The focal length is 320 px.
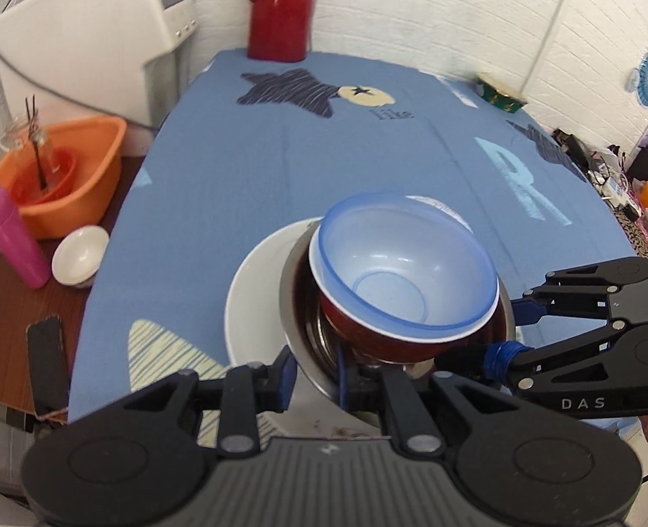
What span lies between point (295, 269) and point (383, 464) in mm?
122

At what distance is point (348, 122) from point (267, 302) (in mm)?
349

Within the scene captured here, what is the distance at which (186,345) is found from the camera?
0.710ft

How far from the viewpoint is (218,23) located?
1.926 feet

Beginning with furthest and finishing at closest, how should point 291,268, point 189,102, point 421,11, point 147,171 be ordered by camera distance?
1. point 421,11
2. point 189,102
3. point 147,171
4. point 291,268

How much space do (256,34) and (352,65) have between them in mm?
236

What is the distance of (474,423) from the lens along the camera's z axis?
0.060 meters

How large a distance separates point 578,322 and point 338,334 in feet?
1.090

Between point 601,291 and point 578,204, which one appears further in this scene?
point 578,204

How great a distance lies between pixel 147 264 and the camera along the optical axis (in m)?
0.251

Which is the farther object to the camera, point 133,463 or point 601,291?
point 601,291

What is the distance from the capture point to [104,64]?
16.45 inches

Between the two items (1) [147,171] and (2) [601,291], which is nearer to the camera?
(2) [601,291]

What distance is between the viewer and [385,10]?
60.4cm

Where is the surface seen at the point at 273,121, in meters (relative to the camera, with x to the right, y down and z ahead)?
(-0.072, -0.201, 0.419)

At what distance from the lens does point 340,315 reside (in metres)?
0.137

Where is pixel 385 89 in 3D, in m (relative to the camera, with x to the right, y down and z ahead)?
(0.123, -0.355, 0.573)

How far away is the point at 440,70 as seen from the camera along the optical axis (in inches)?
29.33

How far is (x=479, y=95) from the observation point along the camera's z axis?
2.335 feet

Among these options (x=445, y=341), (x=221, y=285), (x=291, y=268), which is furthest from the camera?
(x=221, y=285)

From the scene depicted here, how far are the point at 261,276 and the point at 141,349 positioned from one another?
11.1cm

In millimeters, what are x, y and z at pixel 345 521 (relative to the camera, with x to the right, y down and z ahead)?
(3, 42, 40)

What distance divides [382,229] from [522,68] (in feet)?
3.195
